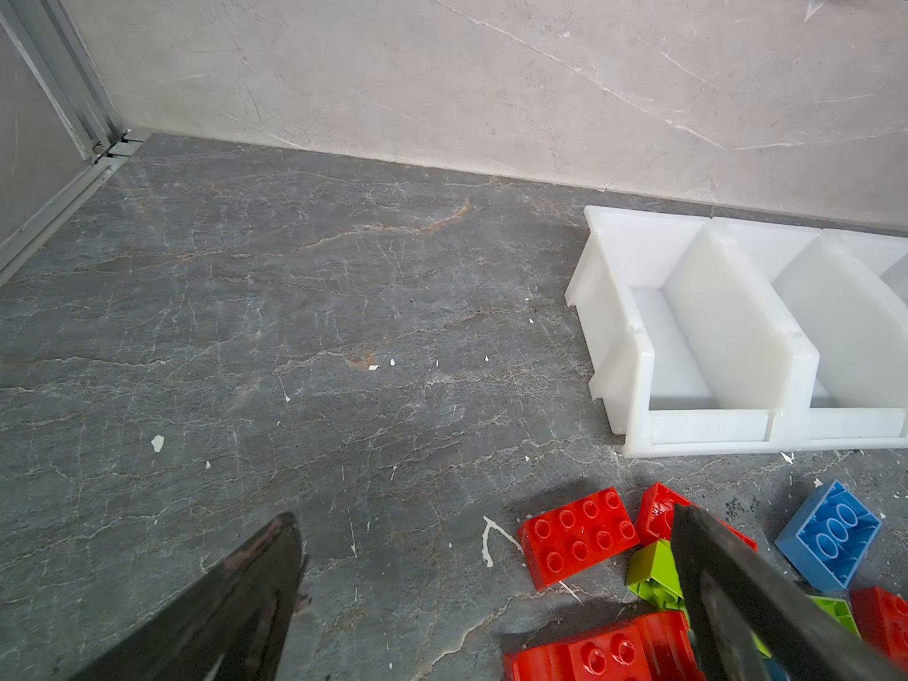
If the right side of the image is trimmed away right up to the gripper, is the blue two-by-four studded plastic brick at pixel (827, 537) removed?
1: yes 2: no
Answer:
1: yes
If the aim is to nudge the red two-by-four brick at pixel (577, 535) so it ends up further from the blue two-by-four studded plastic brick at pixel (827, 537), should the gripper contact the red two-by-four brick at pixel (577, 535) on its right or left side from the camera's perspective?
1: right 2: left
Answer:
1: right
